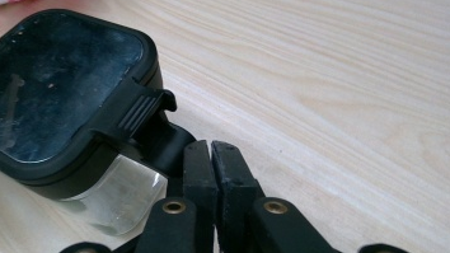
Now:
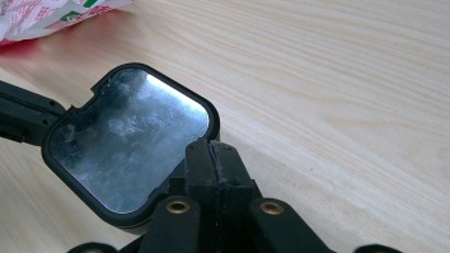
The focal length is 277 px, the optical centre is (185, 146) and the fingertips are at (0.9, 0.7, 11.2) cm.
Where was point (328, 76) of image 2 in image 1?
[304, 56]
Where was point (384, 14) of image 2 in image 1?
out of view
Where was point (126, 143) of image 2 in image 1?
[42, 85]
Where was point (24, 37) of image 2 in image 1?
out of view
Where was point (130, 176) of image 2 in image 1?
[47, 119]
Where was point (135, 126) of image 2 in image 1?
[53, 67]
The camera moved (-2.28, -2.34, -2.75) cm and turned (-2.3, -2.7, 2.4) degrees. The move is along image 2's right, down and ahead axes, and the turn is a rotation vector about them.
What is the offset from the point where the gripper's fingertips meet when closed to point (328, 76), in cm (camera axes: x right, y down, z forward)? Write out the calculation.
In image 1: (304, 56)
Lens distortion: small
Corrected for the turn = (304, 56) rotated by (2.3, 2.7, -2.4) degrees = (317, 36)
Parallax in y = 36 - 76 = -40 px
Pixels from centre = 36 - 146 = -110 px
Depth = (focal length × move down - pixels from centre × move ahead) / parallax = (277 × (-2.34) - (-110) × (-2.75)) / (-40) = (-648.18 - 302.5) / (-40) = -950.68 / (-40) = 23.8 cm
Right of the camera = (x - centre x) × depth / focal length = (328 - 185) × 23.8 / 277 = 12.3 cm
Down from the camera = (y - centre y) × depth / focal length = (76 - 146) × 23.8 / 277 = -6.0 cm
Offset = (right, down, depth) - fingertips = (12.3, -6.0, 23.8) - (0.9, 0.7, 11.2) = (11.4, -6.7, 12.6) cm
Between the fingers? no
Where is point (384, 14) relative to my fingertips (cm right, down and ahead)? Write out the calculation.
In image 1: out of view, so can't triangulate
Depth ≈ 25.9 cm
Right of the camera ≈ 18.8 cm
Down from the camera ≈ -12.4 cm
Offset = (right, down, depth) - fingertips = (18.8, -12.4, 25.9) - (0.9, 0.7, 11.2) = (17.9, -13.1, 14.7) cm
Between the fingers? no
